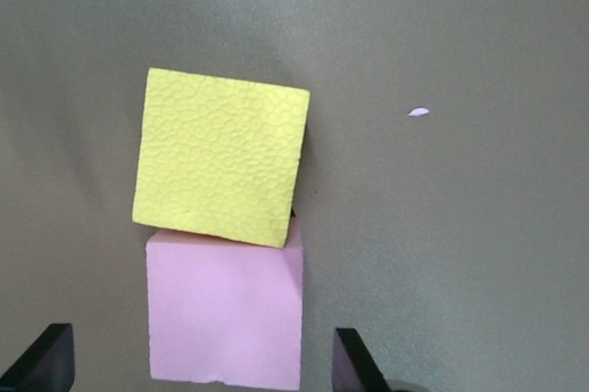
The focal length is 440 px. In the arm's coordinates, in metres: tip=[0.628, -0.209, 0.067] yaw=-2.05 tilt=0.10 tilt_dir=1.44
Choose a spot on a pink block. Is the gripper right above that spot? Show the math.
Pink block: at (224, 298)
Where the gripper would land: (210, 331)
Error right in the image ≈ 0.006 m
Error up in the image ≈ 0.014 m
Image right, in the arm's axes = (cos(yaw), sin(yaw)) = (cos(-2.05), sin(-2.05)) = (-0.461, -0.887)
Image up, in the arm's axes = (-sin(yaw), cos(yaw)) = (0.887, -0.461)
Move = error right × image right + error up × image up = 0.006 × (-0.461, -0.887) + 0.014 × (0.887, -0.461) = (0.010, -0.012) m
Goal = tip + move = (0.628, -0.209) + (0.010, -0.012) = (0.638, -0.221) m
Distance to move = √(0.010² + (-0.012)²) = 0.016 m
Lined up (within 0.02 m)? 0.016 < 0.02, so yes
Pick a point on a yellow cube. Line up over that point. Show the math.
Yellow cube: at (222, 138)
Where the gripper would land: (210, 331)
Error right in the image ≈ 0.008 m
Error up in the image ≈ 0.078 m
Image right, in the arm's axes = (cos(yaw), sin(yaw)) = (cos(-2.05), sin(-2.05)) = (-0.461, -0.887)
Image up, in the arm's axes = (-sin(yaw), cos(yaw)) = (0.887, -0.461)
Move = error right × image right + error up × image up = 0.008 × (-0.461, -0.887) + 0.078 × (0.887, -0.461) = (0.065, -0.043) m
Goal = tip + move = (0.628, -0.209) + (0.065, -0.043) = (0.693, -0.252) m
Distance to move = √(0.065² + (-0.043)²) = 0.078 m
Already lined up (within 0.02 m)? 0.078 ≥ 0.02, so no
